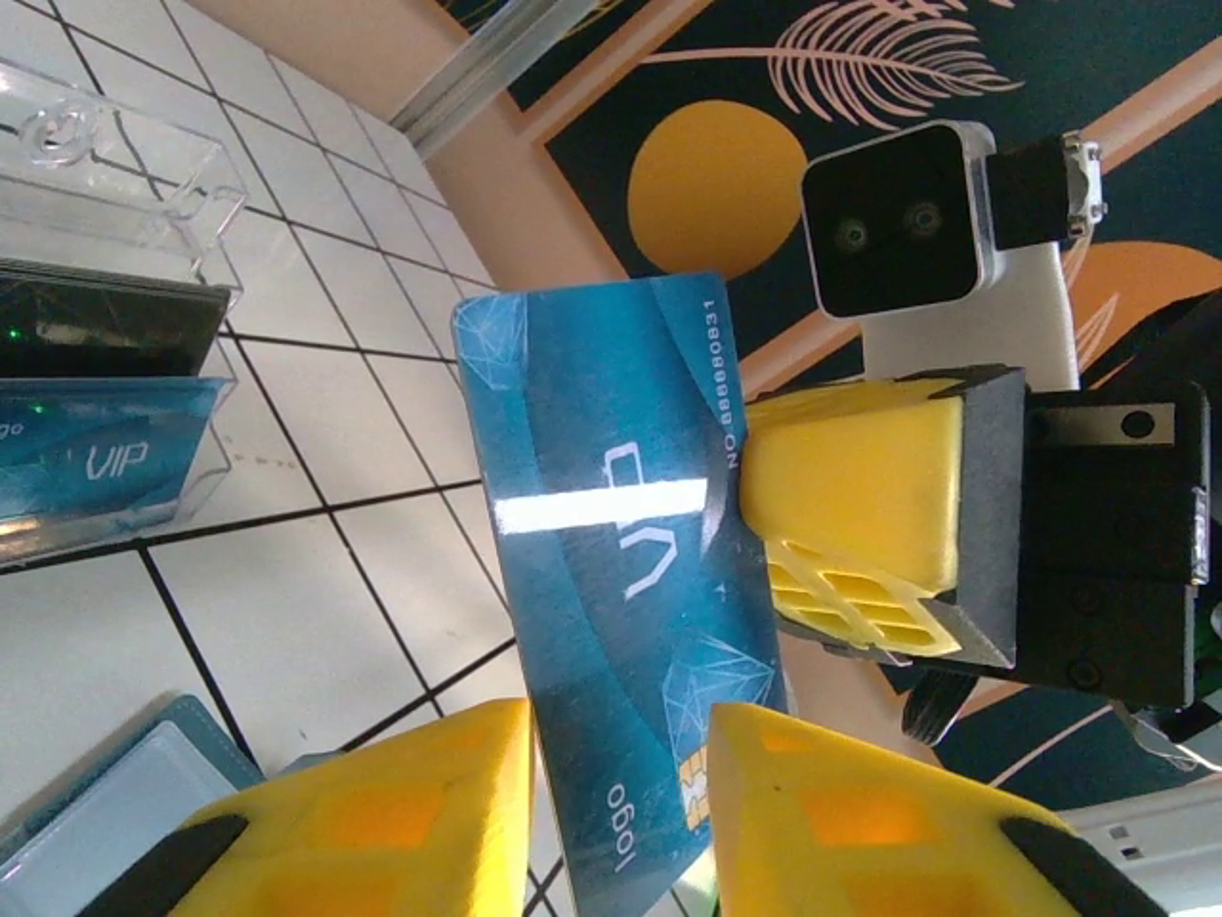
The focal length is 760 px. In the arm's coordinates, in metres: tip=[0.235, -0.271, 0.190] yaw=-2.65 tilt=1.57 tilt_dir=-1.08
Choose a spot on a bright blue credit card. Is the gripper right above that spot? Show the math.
Bright blue credit card: at (611, 572)
Spot straight below the gripper: (590, 753)
Offset right in the picture ~ -0.012 m, ignoring height (the point only appears right of the landing spot because of the viewpoint)
Offset up in the picture ~ 0.014 m
Picture right, in the arm's axes = (cos(yaw), sin(yaw)) = (cos(-2.65), sin(-2.65)) = (-0.882, -0.472)
Picture up, in the arm's axes = (-sin(yaw), cos(yaw)) = (0.472, -0.882)
Move = offset right * picture right + offset up * picture up = -0.012 * (-0.882, -0.472) + 0.014 * (0.472, -0.882) = (0.017, -0.007) m
Target = tip + move = (0.235, -0.271) + (0.017, -0.007) = (0.252, -0.278) m
Length of the move = sqrt(0.017**2 + (-0.007)**2) = 0.018 m
Lined up (within 0.02 m)? 0.018 < 0.02, so yes
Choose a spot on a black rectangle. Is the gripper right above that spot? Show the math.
Black rectangle: at (96, 325)
Spot straight below the gripper: (590, 753)
Offset right in the picture ~ -0.102 m
Offset up in the picture ~ 0.143 m
Picture right, in the arm's axes = (cos(yaw), sin(yaw)) = (cos(-2.65), sin(-2.65)) = (-0.882, -0.472)
Picture up, in the arm's axes = (-sin(yaw), cos(yaw)) = (0.472, -0.882)
Move = offset right * picture right + offset up * picture up = -0.102 * (-0.882, -0.472) + 0.143 * (0.472, -0.882) = (0.157, -0.078) m
Target = tip + move = (0.235, -0.271) + (0.157, -0.078) = (0.392, -0.349) m
Length of the move = sqrt(0.157**2 + (-0.078)**2) = 0.175 m
Lined up (within 0.02 m)? 0.175 >= 0.02, so no
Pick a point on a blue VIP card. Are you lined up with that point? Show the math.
Blue VIP card: at (96, 459)
Spot straight below the gripper: (590, 753)
Offset right in the picture ~ -0.076 m
Offset up in the picture ~ 0.138 m
Picture right, in the arm's axes = (cos(yaw), sin(yaw)) = (cos(-2.65), sin(-2.65)) = (-0.882, -0.472)
Picture up, in the arm's axes = (-sin(yaw), cos(yaw)) = (0.472, -0.882)
Move = offset right * picture right + offset up * picture up = -0.076 * (-0.882, -0.472) + 0.138 * (0.472, -0.882) = (0.132, -0.086) m
Target = tip + move = (0.235, -0.271) + (0.132, -0.086) = (0.367, -0.357) m
Length of the move = sqrt(0.132**2 + (-0.086)**2) = 0.158 m
Lined up (within 0.02 m)? 0.158 >= 0.02, so no
